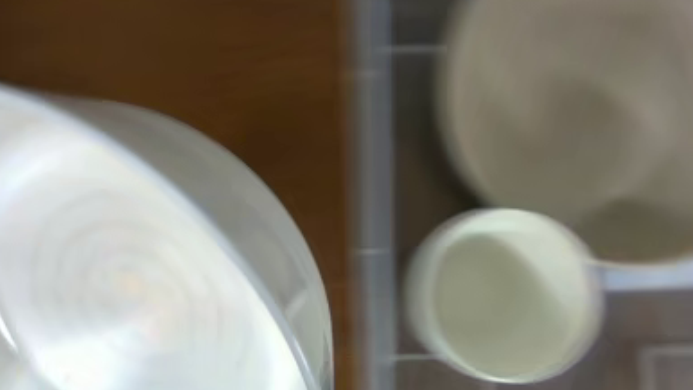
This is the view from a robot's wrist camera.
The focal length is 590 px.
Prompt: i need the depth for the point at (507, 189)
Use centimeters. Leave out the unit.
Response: 36.0

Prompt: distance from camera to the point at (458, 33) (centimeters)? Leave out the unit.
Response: 33.8

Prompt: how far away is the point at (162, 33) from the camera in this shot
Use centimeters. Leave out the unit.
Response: 40.9

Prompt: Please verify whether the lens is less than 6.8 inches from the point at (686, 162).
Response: No

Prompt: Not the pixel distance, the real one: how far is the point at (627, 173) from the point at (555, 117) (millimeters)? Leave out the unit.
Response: 61

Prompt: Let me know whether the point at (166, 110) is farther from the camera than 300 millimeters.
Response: Yes

